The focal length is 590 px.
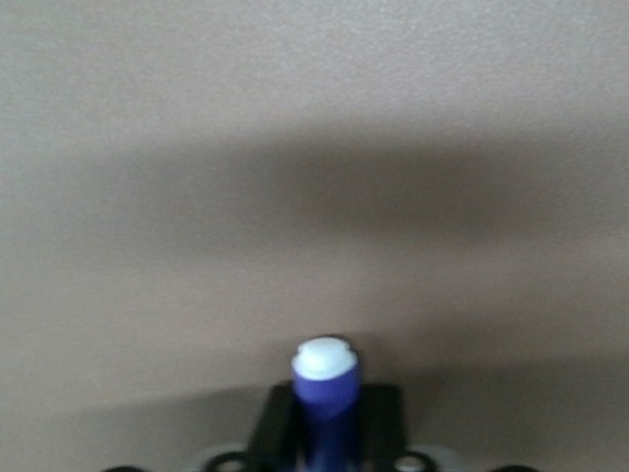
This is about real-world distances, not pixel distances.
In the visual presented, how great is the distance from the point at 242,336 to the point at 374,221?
46 mm

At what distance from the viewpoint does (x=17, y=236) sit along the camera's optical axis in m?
0.159

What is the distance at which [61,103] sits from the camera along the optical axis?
0.147 meters

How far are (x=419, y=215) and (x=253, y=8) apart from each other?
0.202 feet

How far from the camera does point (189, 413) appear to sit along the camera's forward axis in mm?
163

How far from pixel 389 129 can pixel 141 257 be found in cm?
7.1

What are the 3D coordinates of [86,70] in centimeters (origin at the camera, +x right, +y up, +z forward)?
(-5.5, 4.0, 14.4)

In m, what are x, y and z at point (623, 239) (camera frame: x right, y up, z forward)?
(0.072, -0.001, 0.131)

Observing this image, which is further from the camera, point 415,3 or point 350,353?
point 350,353

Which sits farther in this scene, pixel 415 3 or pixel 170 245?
pixel 170 245

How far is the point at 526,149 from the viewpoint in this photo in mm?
130

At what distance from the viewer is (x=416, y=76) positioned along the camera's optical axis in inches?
5.13

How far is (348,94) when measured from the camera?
134mm

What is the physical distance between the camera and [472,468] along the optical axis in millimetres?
154

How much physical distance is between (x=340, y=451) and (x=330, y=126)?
0.261ft

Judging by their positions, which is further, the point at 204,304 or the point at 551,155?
the point at 204,304

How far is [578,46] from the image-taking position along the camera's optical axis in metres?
0.122

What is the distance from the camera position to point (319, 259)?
5.73 inches

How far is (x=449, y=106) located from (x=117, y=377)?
0.112m

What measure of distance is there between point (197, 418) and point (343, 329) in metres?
0.048

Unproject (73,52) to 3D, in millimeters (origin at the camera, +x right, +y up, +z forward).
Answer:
(-58, 44, 143)
